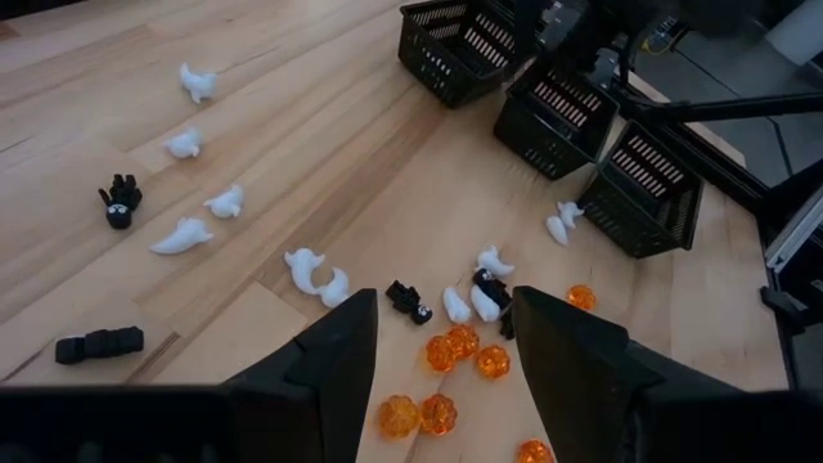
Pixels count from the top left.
**Question:** How far must the end effector move forward until its tips are level with the small white ghost near (189,236)? Answer in mm. No need to be exact. Number only.
**Answer:** 136

**Question:** How far away is the orange trinket near (439,410) from the hand's fingertips? Answer in mm. No need to be exact. Number only.
**Answer:** 169

**Question:** which way to nudge the arm for the black spider near (124,197), left or right
**Answer:** left

**Question:** Does the small white ghost near (189,236) lie left or right of the jaws?
**Answer:** left

